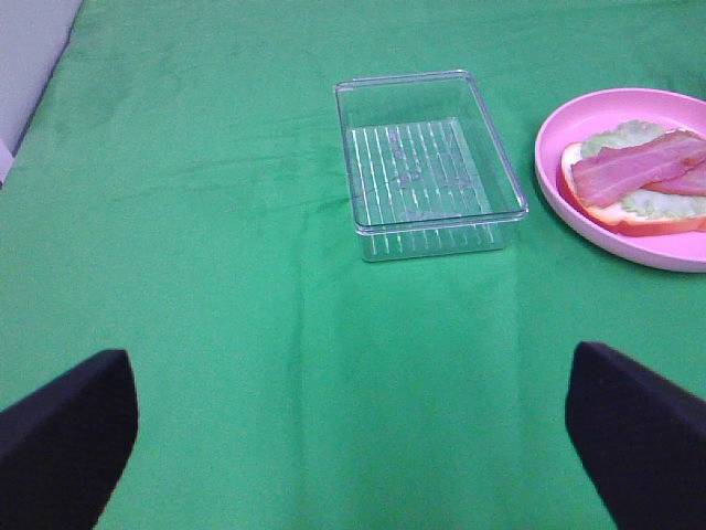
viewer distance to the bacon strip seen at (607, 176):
45.8 cm
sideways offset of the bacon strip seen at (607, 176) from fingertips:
21.9 cm right
